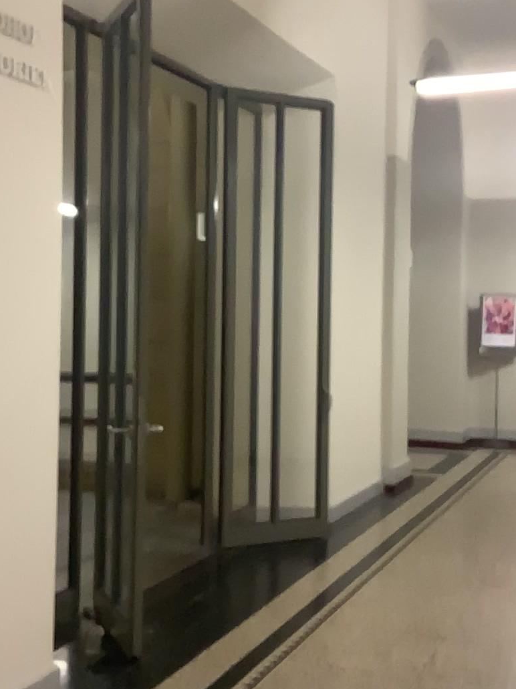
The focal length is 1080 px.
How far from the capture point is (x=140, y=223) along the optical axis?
4.81 meters

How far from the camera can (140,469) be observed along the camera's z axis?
4.96 metres

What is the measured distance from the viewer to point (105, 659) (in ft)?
15.6

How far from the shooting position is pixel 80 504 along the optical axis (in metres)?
4.69

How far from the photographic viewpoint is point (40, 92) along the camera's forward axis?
4.34 meters

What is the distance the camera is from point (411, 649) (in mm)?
4950

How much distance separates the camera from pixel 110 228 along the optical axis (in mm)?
4639
